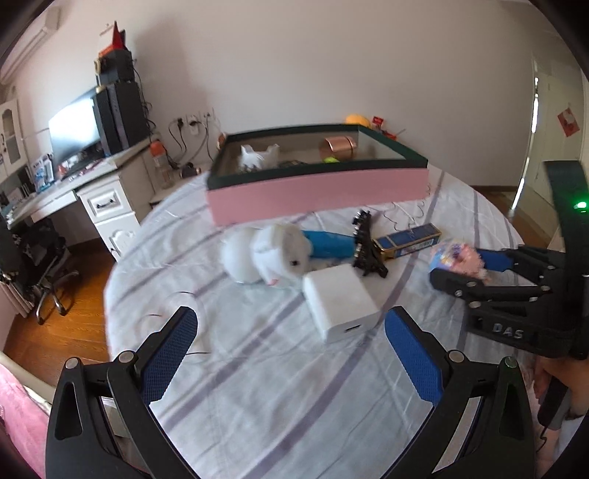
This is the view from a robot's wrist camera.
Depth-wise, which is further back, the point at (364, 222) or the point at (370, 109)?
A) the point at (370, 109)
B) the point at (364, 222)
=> A
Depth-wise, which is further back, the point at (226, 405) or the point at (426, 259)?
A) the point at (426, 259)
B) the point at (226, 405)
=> A
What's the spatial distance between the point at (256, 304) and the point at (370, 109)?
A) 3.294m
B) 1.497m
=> B
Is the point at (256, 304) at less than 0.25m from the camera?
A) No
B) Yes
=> B
